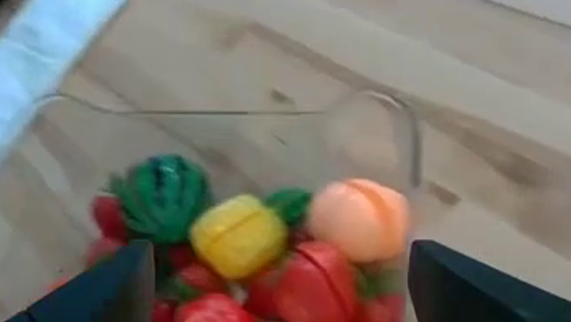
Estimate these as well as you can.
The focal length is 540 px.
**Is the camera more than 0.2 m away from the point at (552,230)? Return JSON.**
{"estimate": true}

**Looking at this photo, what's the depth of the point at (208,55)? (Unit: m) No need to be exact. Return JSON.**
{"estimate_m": 0.46}

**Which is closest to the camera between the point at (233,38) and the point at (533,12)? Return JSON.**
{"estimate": "point at (533,12)"}

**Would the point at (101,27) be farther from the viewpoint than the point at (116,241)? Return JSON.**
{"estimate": true}

